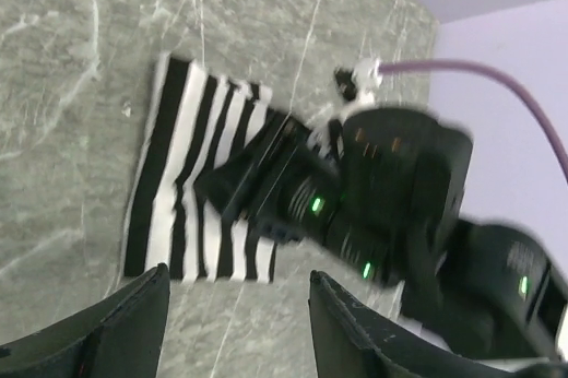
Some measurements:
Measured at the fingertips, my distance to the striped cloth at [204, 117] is 0.29 m.
